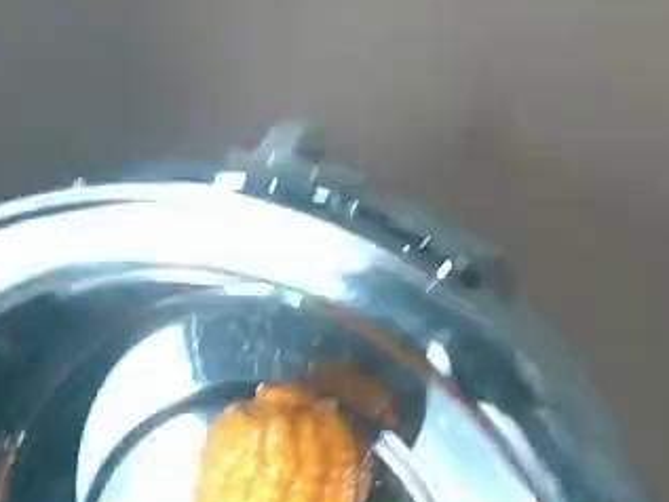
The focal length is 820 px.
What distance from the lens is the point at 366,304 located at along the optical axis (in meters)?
0.180

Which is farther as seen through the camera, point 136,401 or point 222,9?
point 222,9

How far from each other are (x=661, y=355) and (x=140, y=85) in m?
0.222

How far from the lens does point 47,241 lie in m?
0.194

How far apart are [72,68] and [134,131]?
0.121 feet

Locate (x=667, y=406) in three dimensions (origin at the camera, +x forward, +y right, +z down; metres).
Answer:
(0.280, 0.118, 0.055)

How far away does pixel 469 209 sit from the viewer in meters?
0.299

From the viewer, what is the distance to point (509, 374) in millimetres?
177

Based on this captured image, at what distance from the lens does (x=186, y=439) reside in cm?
26.5

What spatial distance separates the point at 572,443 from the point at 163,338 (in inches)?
5.43

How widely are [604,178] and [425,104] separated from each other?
70mm

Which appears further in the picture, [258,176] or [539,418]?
[258,176]

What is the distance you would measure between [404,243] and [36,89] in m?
0.215

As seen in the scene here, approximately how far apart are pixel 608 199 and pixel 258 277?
0.155 m

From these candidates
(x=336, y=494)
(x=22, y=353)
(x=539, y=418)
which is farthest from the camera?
(x=22, y=353)

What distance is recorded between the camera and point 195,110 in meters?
0.325

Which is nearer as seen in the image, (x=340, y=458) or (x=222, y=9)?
(x=340, y=458)

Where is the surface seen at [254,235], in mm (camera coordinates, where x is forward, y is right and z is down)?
(183, -18, -3)

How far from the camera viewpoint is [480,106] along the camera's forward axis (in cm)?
30.0

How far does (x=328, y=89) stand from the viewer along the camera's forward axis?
31.3cm

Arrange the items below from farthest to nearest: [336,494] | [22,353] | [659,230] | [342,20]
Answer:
[342,20]
[659,230]
[22,353]
[336,494]

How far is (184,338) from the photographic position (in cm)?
25.9

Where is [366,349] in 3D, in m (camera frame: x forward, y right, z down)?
(0.242, 0.010, 0.030)
